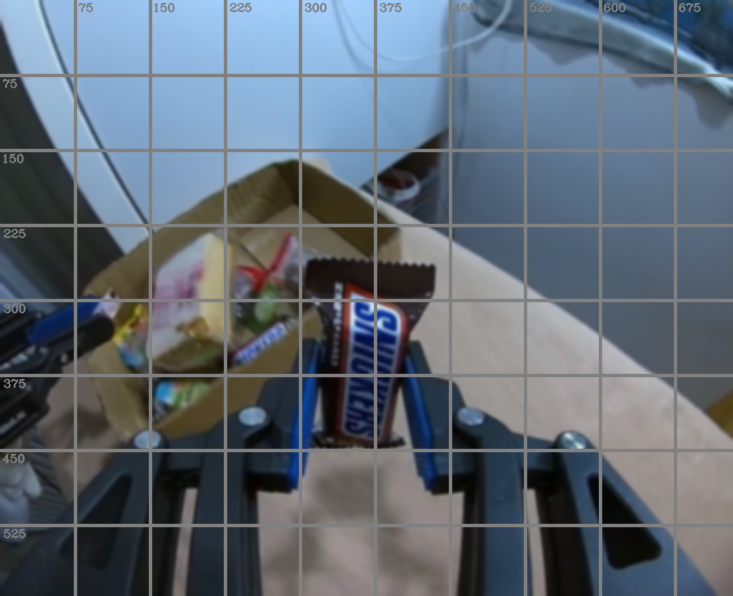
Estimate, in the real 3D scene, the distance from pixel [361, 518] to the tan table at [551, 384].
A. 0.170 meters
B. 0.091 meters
A. 0.170 meters
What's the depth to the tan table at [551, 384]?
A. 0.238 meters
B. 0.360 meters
A. 0.238 meters
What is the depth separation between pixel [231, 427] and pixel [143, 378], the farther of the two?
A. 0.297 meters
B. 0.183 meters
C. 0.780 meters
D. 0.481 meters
B. 0.183 meters
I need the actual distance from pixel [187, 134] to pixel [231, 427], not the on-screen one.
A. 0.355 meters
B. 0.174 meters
A. 0.355 meters
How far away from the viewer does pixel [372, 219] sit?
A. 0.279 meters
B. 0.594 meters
A. 0.279 meters
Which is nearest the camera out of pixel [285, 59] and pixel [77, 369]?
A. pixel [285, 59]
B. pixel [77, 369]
B. pixel [77, 369]
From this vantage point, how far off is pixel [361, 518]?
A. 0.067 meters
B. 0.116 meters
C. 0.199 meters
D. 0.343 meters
C. 0.199 meters
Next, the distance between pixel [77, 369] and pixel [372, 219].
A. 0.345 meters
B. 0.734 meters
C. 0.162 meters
A. 0.345 meters
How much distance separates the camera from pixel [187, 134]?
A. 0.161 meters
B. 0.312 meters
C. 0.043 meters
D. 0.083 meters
B. 0.312 meters
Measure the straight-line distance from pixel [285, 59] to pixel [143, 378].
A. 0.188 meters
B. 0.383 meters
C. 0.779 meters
B. 0.383 meters
